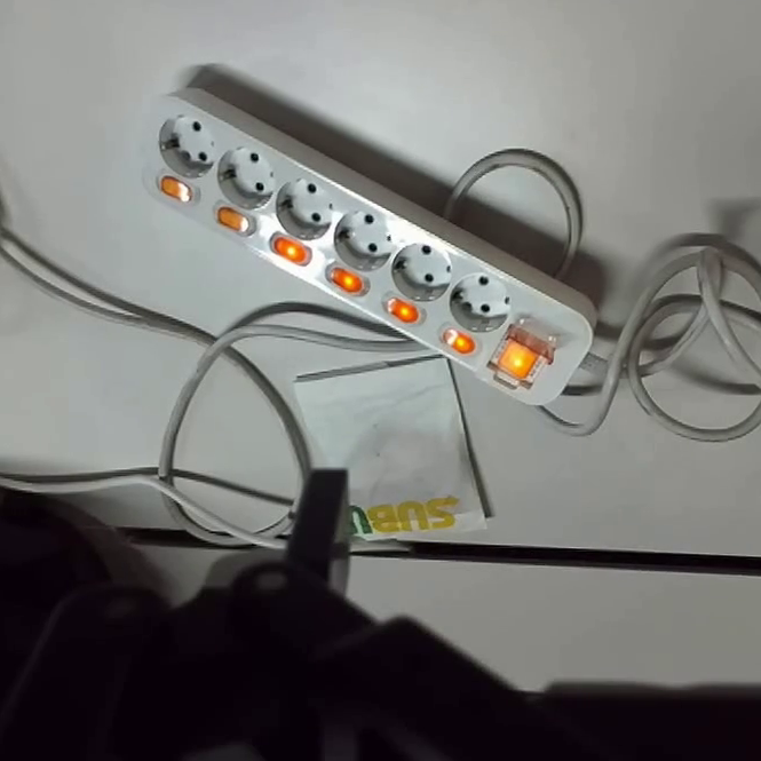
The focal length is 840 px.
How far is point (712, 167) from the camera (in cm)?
51.7
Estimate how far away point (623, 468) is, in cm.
64.1
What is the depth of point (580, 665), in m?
0.755
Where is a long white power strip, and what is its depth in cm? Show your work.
Location: (256, 187)
Opposite edges: (145, 127), (580, 363)
Apparent size = √((580 - 145)² + (363 - 127)²) = 495 px
Real size ≈ 31.4 cm
Depth = focal length × real size / apparent size = 840 × 31.4 / 495 = 53.3 cm
